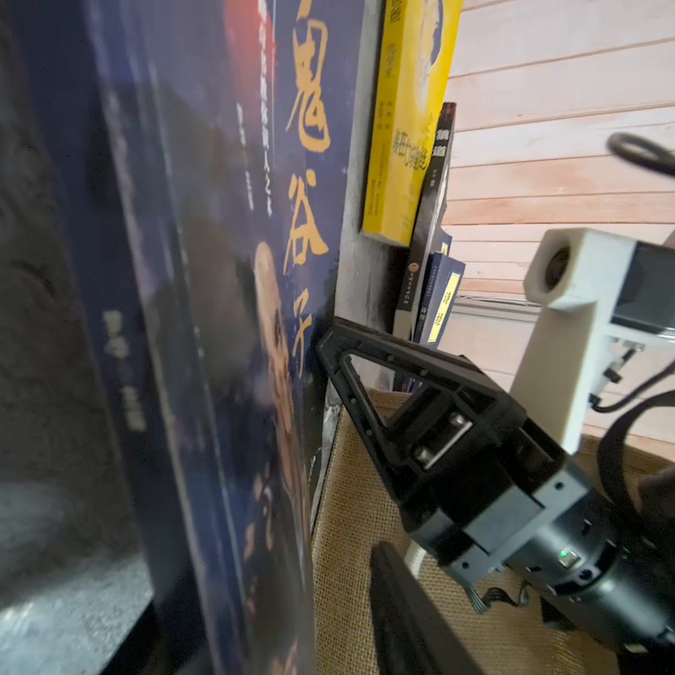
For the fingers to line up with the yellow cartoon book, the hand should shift 83 mm right.
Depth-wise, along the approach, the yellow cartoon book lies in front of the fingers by 238 mm.
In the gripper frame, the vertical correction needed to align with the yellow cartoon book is 151 mm up.
